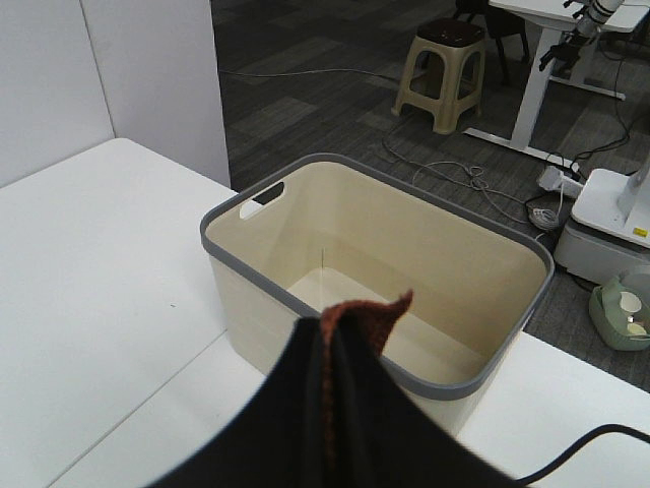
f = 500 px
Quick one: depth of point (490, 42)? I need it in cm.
Roughly 358.0 cm.
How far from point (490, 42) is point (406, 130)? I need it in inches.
Roughly 54.3 in.
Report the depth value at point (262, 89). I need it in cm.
Roughly 306.9 cm.
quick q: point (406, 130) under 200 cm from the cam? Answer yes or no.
No.
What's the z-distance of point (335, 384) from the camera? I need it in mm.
Roughly 94 mm.
